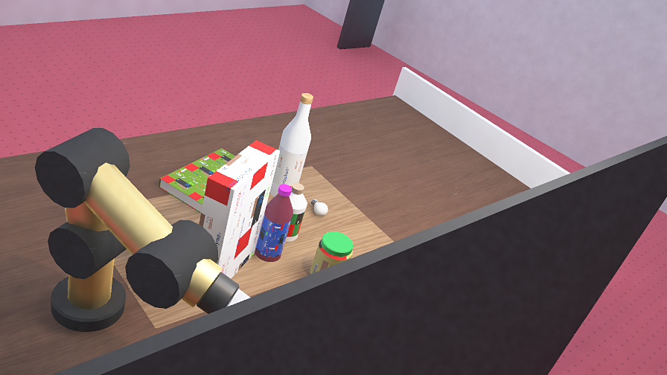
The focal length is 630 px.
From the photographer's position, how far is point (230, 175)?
1.230m

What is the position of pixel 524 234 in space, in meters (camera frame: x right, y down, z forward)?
(0.355, 0.087, 1.178)

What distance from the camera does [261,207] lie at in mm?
1408

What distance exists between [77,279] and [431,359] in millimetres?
687

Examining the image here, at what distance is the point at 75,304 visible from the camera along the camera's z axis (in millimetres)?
1198

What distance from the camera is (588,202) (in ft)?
4.408

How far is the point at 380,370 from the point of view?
3.557 feet

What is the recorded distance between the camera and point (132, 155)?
1713 millimetres

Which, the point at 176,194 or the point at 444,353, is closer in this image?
the point at 444,353

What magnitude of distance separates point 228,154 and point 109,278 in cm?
66.8

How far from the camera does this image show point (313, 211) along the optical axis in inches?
67.63

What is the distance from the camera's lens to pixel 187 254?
1007 millimetres

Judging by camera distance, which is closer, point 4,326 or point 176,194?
point 4,326

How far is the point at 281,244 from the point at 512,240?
1.831 ft

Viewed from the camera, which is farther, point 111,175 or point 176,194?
point 176,194

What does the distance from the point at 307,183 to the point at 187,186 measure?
1.188ft

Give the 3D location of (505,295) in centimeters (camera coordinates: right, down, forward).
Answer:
(36.1, 22.8, 133.0)
